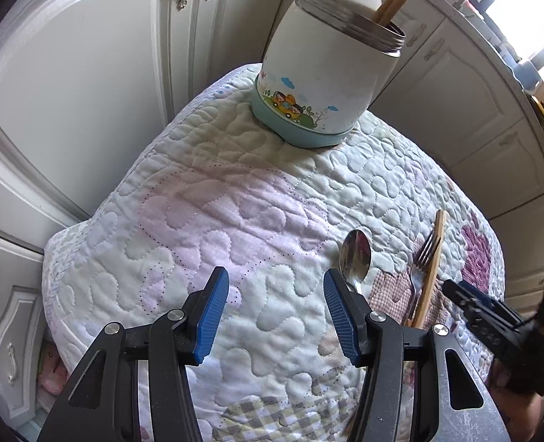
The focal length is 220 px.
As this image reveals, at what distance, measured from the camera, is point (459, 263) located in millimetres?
212

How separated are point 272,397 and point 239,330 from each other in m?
0.056

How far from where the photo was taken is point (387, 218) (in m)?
0.192

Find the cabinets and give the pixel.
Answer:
[456,91]

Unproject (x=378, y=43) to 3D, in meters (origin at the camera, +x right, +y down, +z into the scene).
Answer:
(0.066, -0.112, 0.096)

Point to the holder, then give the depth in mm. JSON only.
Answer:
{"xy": [325, 73], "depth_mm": 122}

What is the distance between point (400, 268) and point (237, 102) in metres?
0.216

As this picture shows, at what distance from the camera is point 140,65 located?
0.237m

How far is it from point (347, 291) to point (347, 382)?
0.345 feet

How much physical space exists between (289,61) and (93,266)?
0.193 m

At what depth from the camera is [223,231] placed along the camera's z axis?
0.489ft

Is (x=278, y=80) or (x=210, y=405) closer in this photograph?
(x=210, y=405)

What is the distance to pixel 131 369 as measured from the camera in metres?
0.056

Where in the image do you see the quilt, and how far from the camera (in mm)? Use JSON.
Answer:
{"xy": [213, 215], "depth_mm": 150}

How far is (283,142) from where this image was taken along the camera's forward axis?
7.44 inches

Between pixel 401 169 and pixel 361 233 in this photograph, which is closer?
pixel 361 233

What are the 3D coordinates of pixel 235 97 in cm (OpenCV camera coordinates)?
(-3.5, -11.9, 19.2)

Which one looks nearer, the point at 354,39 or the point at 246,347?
the point at 354,39

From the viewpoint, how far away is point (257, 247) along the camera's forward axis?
0.152 metres

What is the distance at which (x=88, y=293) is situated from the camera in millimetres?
107

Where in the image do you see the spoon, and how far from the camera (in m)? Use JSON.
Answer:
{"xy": [355, 257], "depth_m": 0.160}

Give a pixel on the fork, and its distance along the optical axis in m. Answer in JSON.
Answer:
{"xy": [422, 259], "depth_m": 0.189}
